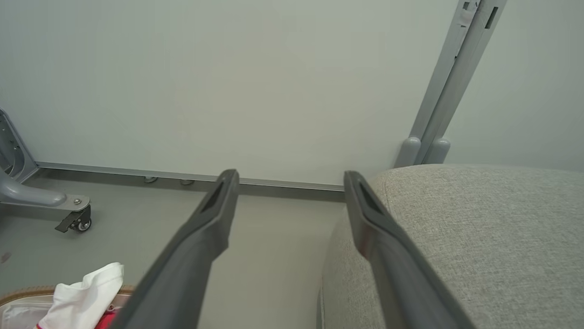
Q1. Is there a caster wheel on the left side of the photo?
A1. Yes

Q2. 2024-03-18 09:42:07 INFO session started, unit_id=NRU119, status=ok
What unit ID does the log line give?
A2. The unit ID in the log line is NRU119.

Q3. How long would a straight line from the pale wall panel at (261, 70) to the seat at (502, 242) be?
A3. 17 in.

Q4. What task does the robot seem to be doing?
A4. Not clear; nothing is being held

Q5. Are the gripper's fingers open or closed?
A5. Open

